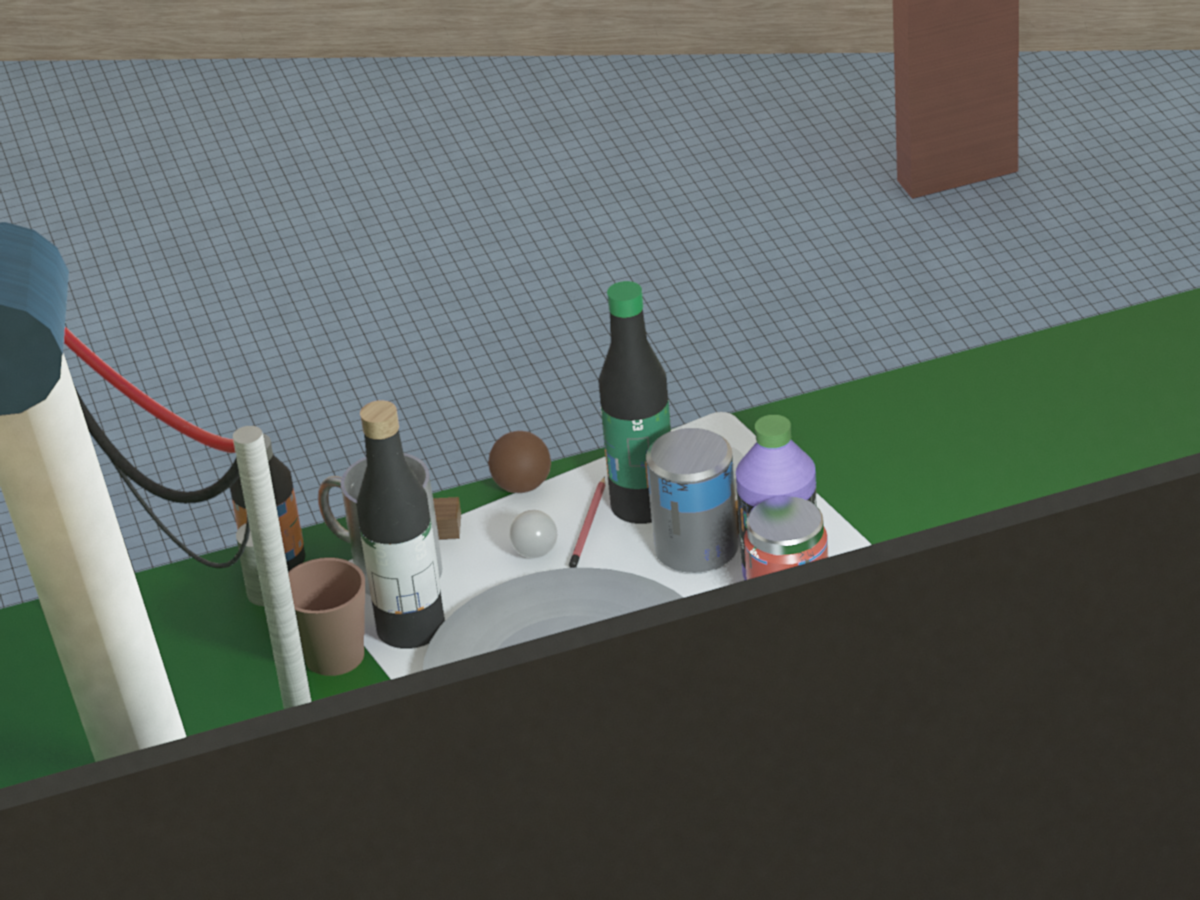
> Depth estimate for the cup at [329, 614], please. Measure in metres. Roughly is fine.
2.6
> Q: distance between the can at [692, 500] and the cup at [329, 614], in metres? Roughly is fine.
0.3
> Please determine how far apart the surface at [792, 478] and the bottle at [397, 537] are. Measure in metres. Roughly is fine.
0.3
